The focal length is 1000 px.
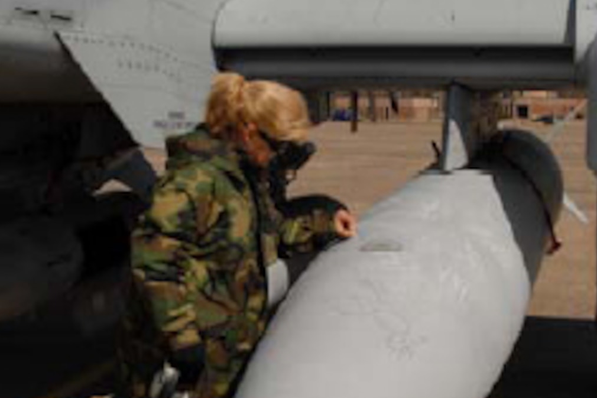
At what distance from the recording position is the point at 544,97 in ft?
199

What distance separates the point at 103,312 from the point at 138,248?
9.56 ft

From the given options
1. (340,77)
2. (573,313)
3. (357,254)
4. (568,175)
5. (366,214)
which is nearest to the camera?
(357,254)

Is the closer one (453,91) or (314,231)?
(314,231)

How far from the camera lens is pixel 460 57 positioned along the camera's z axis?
5249mm

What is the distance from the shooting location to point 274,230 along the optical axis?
3515mm

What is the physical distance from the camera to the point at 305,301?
349 cm

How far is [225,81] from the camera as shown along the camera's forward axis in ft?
10.9

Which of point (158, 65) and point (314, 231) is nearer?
point (314, 231)

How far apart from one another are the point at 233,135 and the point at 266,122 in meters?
0.12

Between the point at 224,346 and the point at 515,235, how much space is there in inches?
73.0

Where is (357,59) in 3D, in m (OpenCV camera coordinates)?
(0.32, -0.75, 5.38)

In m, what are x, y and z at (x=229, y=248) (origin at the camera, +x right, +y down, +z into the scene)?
(-0.22, 0.16, 3.15)

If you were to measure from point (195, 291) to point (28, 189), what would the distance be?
9.36ft

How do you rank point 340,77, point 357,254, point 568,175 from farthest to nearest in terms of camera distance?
point 568,175
point 340,77
point 357,254

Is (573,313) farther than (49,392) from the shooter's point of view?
Yes

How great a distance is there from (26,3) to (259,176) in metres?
1.26

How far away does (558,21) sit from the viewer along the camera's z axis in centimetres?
501

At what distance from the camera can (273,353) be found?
3.17 meters

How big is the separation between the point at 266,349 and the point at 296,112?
0.78 meters

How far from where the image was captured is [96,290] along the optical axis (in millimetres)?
5702

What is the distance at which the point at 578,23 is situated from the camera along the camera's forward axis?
193 inches

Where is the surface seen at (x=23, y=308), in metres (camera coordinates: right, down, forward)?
(-1.43, 0.58, 5.26)
